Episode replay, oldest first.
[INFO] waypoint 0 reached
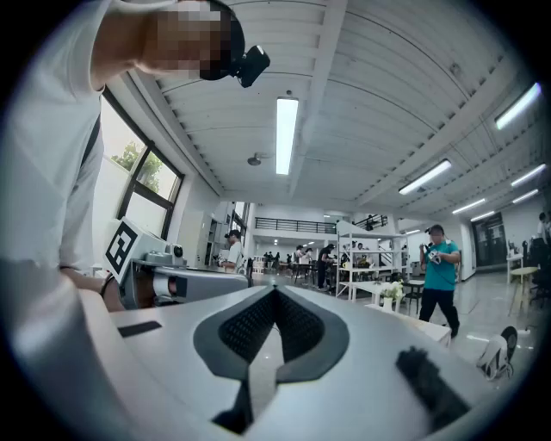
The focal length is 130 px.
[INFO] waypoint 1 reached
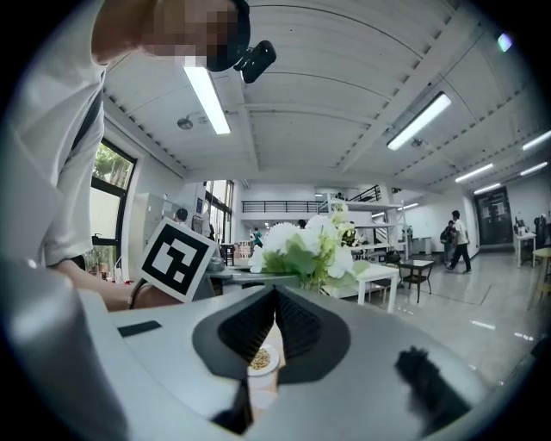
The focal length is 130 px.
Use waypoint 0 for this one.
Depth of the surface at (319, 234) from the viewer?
5.16 meters
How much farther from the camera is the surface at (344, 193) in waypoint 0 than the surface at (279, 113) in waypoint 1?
1.62 meters
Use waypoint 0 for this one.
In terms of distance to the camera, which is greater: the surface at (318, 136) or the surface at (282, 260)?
the surface at (282, 260)
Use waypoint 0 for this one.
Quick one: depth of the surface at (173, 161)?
1.84 meters
